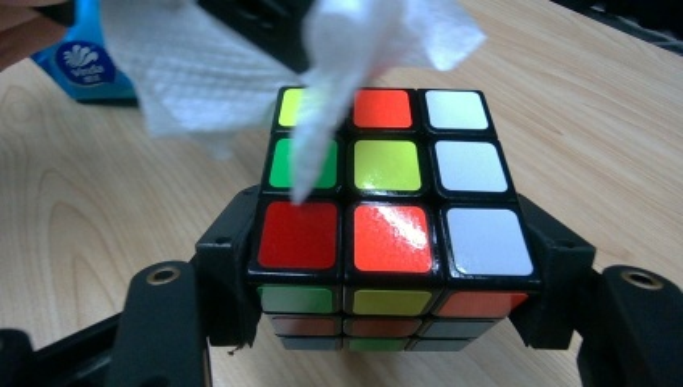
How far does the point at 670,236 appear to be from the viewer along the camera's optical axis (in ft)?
0.625

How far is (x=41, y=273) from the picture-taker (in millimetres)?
160

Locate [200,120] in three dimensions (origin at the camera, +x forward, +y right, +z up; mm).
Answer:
(92, -37, 19)

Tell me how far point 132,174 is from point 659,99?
38.0 cm

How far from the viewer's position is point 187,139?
21.8cm

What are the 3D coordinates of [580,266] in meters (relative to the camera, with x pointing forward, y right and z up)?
(0.067, 0.046, -0.014)

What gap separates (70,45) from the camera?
7.86 inches

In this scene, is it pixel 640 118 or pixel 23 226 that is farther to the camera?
pixel 640 118

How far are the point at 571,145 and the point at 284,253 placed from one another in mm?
237

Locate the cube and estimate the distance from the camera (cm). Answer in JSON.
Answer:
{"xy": [387, 207], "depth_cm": 7.3}

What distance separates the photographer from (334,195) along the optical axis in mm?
74

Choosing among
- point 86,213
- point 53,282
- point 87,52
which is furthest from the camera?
point 87,52

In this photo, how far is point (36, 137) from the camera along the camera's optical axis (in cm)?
21.3

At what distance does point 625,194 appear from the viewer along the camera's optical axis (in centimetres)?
20.8

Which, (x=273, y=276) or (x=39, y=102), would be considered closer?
(x=273, y=276)

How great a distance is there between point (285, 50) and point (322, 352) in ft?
0.386

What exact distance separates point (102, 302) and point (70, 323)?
13mm

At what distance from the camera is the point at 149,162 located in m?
0.206
